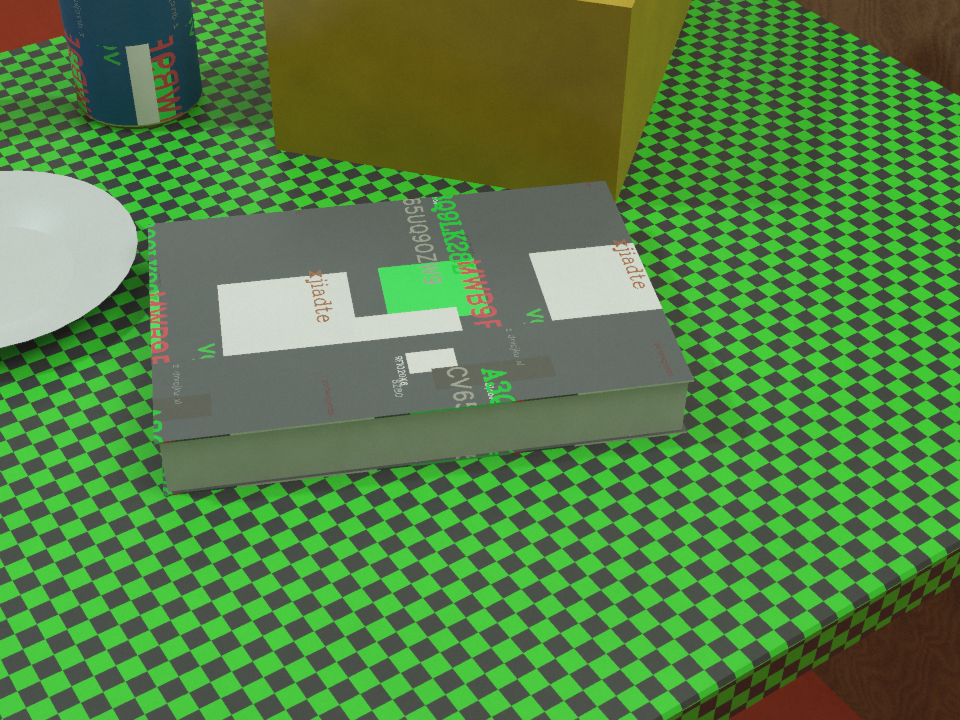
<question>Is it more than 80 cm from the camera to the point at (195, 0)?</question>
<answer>yes</answer>
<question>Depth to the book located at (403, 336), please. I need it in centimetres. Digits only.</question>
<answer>68.0</answer>
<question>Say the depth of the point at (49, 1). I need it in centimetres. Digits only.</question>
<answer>272.0</answer>
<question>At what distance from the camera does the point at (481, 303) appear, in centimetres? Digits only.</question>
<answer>69.9</answer>
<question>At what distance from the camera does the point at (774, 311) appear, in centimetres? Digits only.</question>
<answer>74.9</answer>
